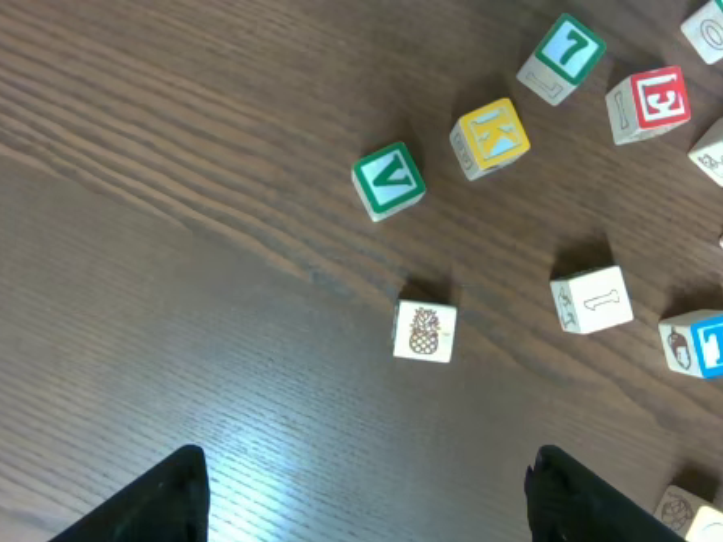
how much do i slide the jaws over and up or down so they're lined up on the red-lettered cube near [646, 102]
Answer in mm. Roughly is fine. Number only. Positive means right and up. Answer: [151, 40]
Should the end effector go left or right so it's aligned with the pineapple block near [422, 326]? Answer: right
What is the remaining forward travel for the fingers to reach the pineapple block near [422, 326], in mm? Roughly is fine. Number only. Answer: 169
